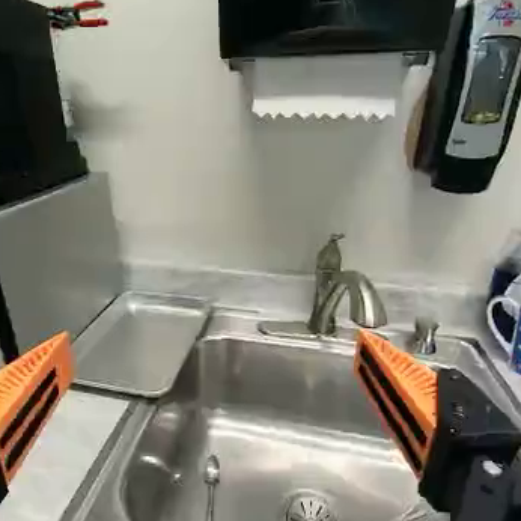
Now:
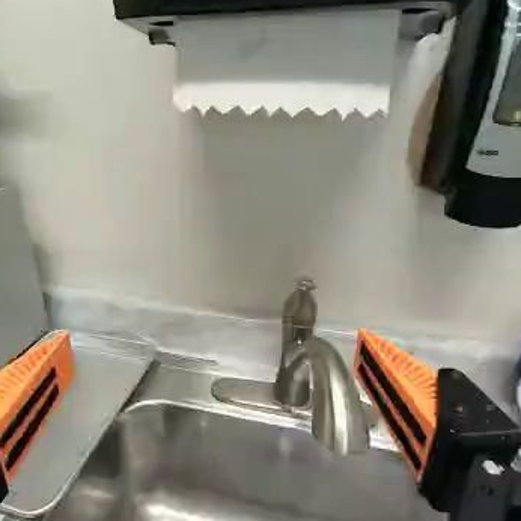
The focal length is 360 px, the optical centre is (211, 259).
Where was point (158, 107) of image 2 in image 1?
[219, 113]
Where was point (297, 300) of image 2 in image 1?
[328, 251]
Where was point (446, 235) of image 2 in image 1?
[432, 203]
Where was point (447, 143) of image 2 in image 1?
[432, 137]
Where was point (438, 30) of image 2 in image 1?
[425, 63]
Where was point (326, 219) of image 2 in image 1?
[344, 194]
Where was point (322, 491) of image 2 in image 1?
[347, 397]
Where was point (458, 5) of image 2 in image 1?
[435, 52]
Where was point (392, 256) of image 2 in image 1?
[394, 221]
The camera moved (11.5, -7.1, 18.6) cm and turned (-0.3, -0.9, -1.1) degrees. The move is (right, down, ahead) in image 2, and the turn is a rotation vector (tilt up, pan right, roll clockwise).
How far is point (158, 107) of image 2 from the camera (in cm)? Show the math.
Match in image 1: (219, 113)
Lens distortion: small
With the camera's turn undone = (219, 113) rotated by (0.3, 0.9, 1.1) degrees = (228, 111)
Parallax in x = 228 - 158 = 70 px
Pixels from centre = 228 - 211 = 17 px
Depth = (focal length * move right - pixels from centre * move ahead) / parallax = (360 * 11.5 - 17 * 18.6) / 70 = (4140 - 316.2) / 70 = 3823.8 / 70 = 54.6 cm
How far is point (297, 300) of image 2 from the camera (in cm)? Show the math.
Match in image 1: (328, 251)
Lens distortion: small
With the camera's turn undone = (328, 251) rotated by (0.3, 0.9, 1.1) degrees = (334, 251)
Parallax in y = 251 - 300 = -49 px
Pixels from centre = 251 - 259 = -8 px
Depth = (focal length * move down - pixels from centre * move ahead) / parallax = (360 * (-7.1) - (-8) * 18.6) / (-49) = (-2556 - (-148.8)) / (-49) = -2407.2 / (-49) = 49.1 cm
